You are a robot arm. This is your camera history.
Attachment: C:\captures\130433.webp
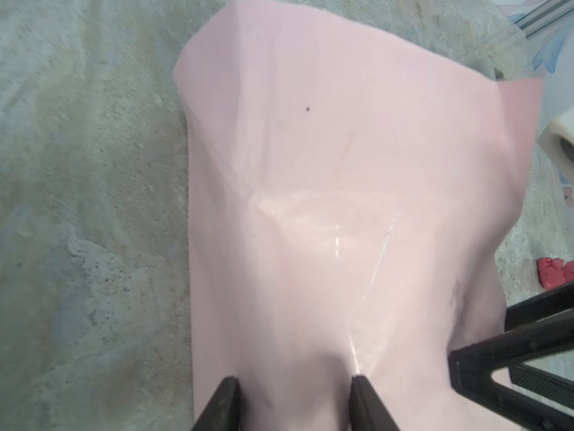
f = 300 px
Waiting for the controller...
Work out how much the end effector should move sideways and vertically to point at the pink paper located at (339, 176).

1.4 cm to the right, 5.6 cm up

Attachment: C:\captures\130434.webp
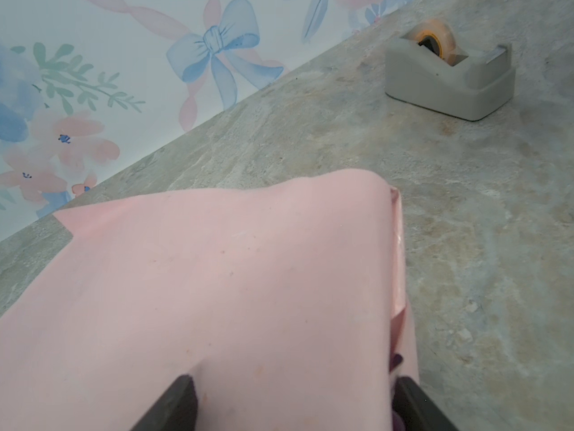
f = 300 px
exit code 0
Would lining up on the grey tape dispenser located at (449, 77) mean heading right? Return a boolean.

true

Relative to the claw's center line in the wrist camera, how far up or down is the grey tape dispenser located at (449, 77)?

7.2 cm up

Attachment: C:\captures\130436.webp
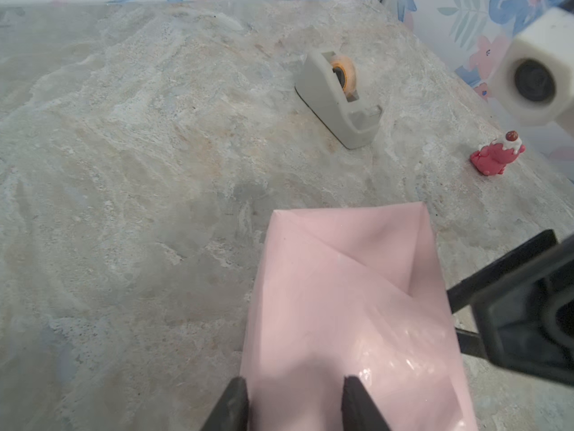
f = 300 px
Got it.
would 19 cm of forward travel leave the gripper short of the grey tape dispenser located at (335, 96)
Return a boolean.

true

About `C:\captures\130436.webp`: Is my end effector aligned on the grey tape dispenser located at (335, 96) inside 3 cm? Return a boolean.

false

